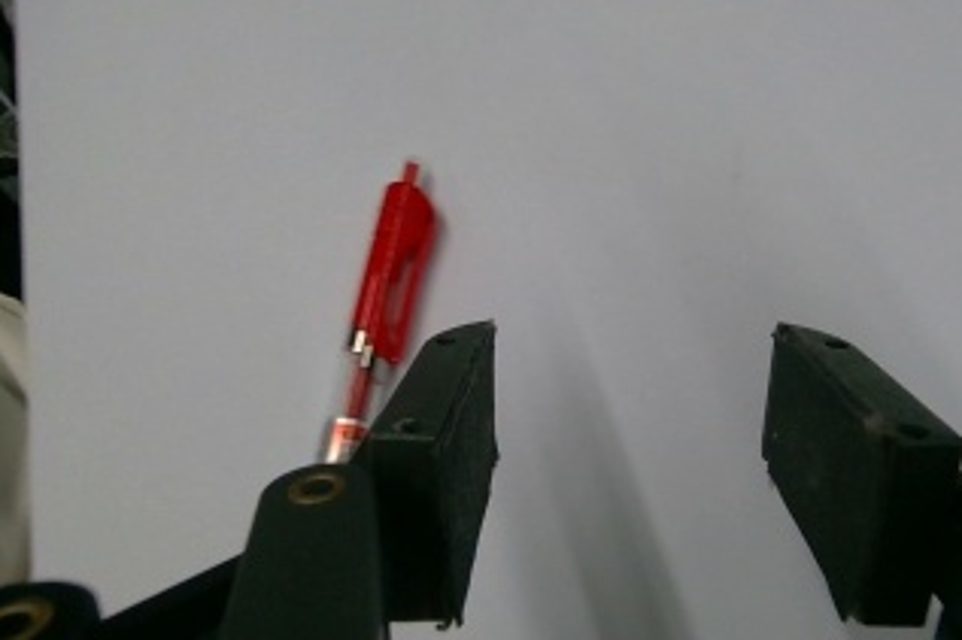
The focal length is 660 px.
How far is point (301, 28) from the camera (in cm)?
21.8
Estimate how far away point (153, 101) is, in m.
0.210
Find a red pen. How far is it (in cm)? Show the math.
Pixel: (408, 222)
Endpoints: (357, 308), (407, 322)
Size in pixels = sqrt((407 - 357)**2 + (322 - 308)**2) = 52 px
True size ~ 1.3 cm
Distance = focal length * true size / size in pixels = 660 * 1.3 / 52 = 16.5 cm
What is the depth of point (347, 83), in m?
0.207
